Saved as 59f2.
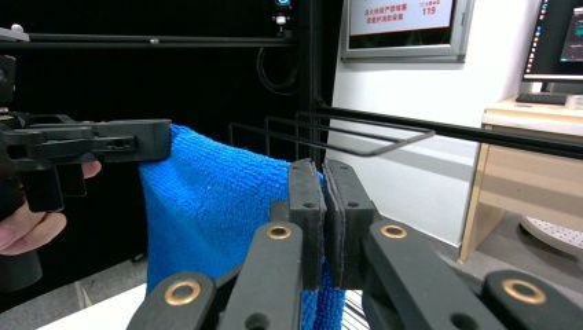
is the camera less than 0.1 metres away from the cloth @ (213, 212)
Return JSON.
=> {"value": false}
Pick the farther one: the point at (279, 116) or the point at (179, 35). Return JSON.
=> {"value": "point at (279, 116)"}
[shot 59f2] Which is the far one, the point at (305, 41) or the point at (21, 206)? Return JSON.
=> {"value": "point at (305, 41)"}
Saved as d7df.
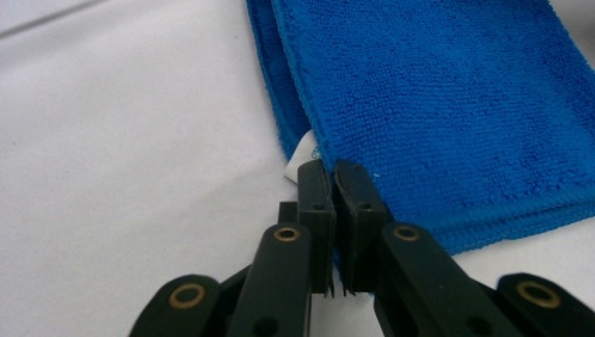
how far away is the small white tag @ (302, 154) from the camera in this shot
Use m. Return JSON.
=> {"value_m": 0.099}
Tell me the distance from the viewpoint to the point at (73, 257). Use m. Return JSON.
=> {"value_m": 0.094}
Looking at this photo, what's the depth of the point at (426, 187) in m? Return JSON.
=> {"value_m": 0.103}
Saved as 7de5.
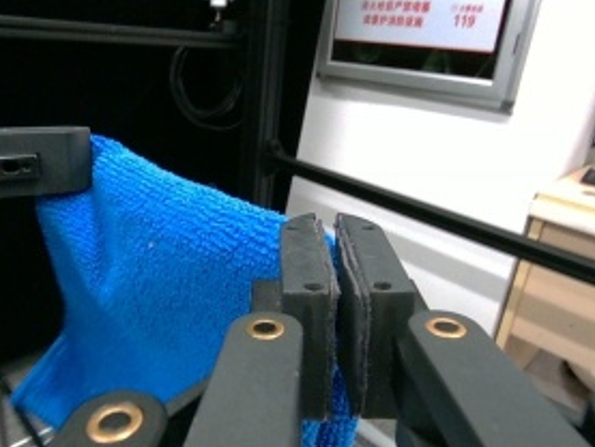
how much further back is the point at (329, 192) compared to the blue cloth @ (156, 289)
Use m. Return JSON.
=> {"value_m": 1.471}
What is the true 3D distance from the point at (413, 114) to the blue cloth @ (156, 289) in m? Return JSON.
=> {"value_m": 1.281}
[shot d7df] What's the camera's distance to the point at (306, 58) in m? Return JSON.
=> {"value_m": 0.113}
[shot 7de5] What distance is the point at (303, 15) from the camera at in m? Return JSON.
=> {"value_m": 1.312}
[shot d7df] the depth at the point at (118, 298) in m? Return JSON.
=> {"value_m": 0.092}
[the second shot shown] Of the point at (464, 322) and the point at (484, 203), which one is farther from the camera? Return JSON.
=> {"value": "point at (484, 203)"}
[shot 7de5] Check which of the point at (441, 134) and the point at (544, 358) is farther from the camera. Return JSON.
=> {"value": "point at (544, 358)"}
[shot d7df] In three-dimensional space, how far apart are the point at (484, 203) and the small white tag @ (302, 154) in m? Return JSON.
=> {"value_m": 0.065}
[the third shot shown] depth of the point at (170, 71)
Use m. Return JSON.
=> {"value_m": 1.253}
